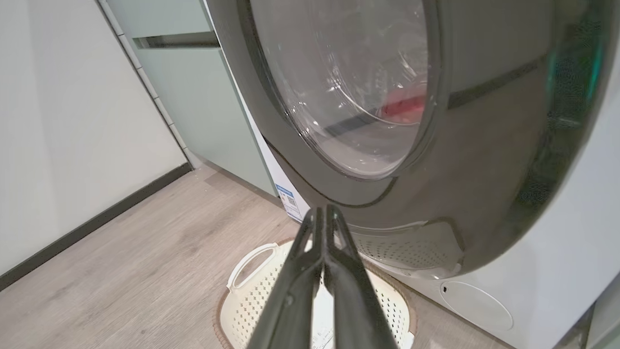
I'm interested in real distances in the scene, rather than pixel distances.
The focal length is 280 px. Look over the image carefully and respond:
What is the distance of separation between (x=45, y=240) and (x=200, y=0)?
3.352ft

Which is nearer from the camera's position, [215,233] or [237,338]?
[237,338]

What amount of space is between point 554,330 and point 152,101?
121.0 cm

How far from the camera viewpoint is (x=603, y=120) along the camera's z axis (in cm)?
18.4

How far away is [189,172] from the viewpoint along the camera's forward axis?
3.945ft

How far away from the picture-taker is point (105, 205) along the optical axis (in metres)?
1.042

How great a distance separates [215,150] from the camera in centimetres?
90.0

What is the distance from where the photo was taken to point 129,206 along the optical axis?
1090mm

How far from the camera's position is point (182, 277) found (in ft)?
2.457

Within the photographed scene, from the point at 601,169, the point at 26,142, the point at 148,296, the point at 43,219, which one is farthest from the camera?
the point at 43,219

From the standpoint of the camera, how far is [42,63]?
2.500ft

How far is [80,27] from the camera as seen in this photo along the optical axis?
2.563ft

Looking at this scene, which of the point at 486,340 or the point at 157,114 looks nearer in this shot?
the point at 486,340

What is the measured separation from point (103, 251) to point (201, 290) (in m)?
0.465

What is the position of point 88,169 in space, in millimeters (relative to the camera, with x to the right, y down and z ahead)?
(-765, -18, 957)

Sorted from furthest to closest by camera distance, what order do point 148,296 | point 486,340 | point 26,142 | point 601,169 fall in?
point 26,142, point 148,296, point 486,340, point 601,169

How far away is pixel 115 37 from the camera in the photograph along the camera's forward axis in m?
0.849

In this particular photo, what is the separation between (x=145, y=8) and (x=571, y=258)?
0.868m

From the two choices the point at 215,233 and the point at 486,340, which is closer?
the point at 486,340

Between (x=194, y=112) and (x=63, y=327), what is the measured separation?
2.143 ft

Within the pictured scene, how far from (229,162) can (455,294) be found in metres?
0.699

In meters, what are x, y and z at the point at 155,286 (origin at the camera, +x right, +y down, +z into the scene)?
(-0.412, 0.300, 0.746)

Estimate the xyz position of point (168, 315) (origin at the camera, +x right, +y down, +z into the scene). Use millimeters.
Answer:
(-334, 334, 658)
